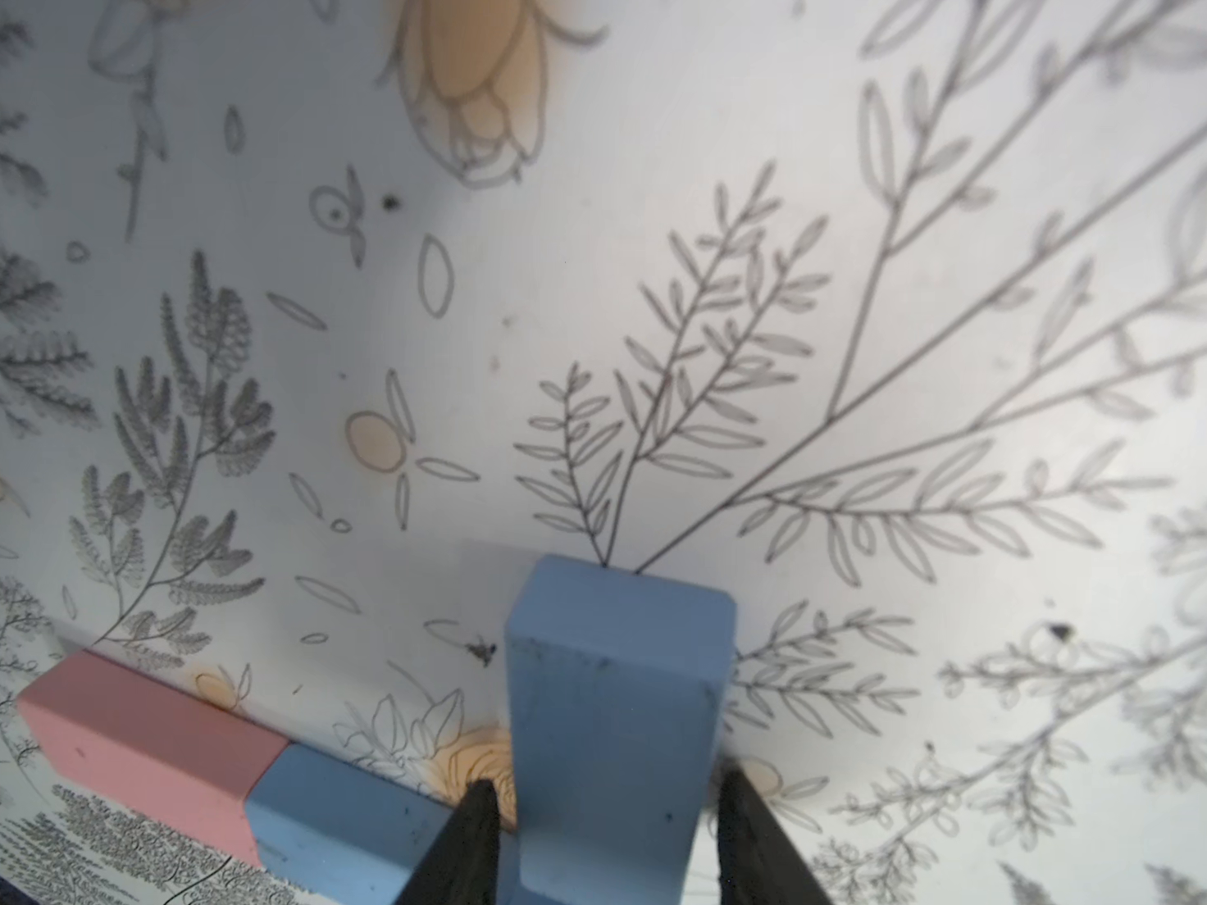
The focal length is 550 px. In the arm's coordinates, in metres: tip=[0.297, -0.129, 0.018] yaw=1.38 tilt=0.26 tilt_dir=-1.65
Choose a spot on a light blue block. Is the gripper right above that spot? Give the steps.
Light blue block: at (614, 724)
Going straight down, the gripper lands at: (601, 801)
Offset right in the picture ≈ 0.004 m
Offset up in the picture ≈ 0.028 m
Picture right, in the arm's axes = (cos(yaw), sin(yaw)) = (cos(1.38), sin(1.38)) = (0.190, 0.982)
Picture up, in the arm's axes = (-sin(yaw), cos(yaw)) = (-0.982, 0.190)
Move = offset right · picture right + offset up · picture up = 0.004 · (0.190, 0.982) + 0.028 · (-0.982, 0.190) = (-0.027, 0.009) m
New position = tip + move = (0.297, -0.129) + (-0.027, 0.009) = (0.270, -0.120) m
Length of the move = √((-0.027)² + 0.009²) = 0.028 m
Lined up (within 0.02 m)? 0.028 ≥ 0.02, so no
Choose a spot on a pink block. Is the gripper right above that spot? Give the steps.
Pink block: at (148, 748)
Going straight down, the gripper lands at: (601, 801)
Offset right in the picture ≈ -0.101 m
Offset up in the picture ≈ -0.014 m, ignoring height (the point only appears above the landing spot because of the viewpoint)
Picture right, in the arm's axes = (cos(yaw), sin(yaw)) = (cos(1.38), sin(1.38)) = (0.190, 0.982)
Picture up, in the arm's axes = (-sin(yaw), cos(yaw)) = (-0.982, 0.190)
Move = offset right · picture right + offset up · picture up = -0.101 · (0.190, 0.982) + (-0.014) · (-0.982, 0.190) = (-0.005, -0.102) m
New position = tip + move = (0.297, -0.129) + (-0.005, -0.102) = (0.292, -0.231) m
Length of the move = √((-0.005)² + (-0.102)²) = 0.102 m
Lined up (within 0.02 m)? 0.102 ≥ 0.02, so no
